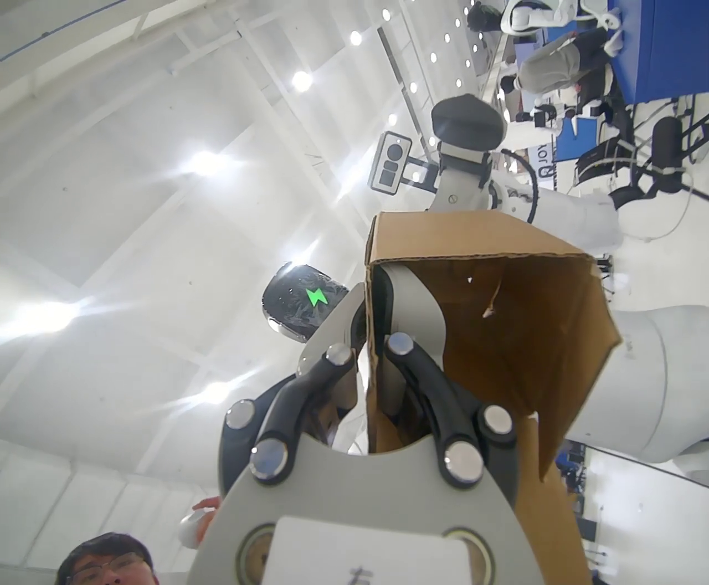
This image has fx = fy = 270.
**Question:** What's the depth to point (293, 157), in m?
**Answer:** 3.6m.

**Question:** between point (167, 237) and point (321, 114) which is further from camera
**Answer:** Point (321, 114).

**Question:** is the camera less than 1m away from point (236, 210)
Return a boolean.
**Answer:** False

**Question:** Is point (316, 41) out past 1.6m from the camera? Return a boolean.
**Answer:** True

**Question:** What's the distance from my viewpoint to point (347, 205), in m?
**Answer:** 4.2m.

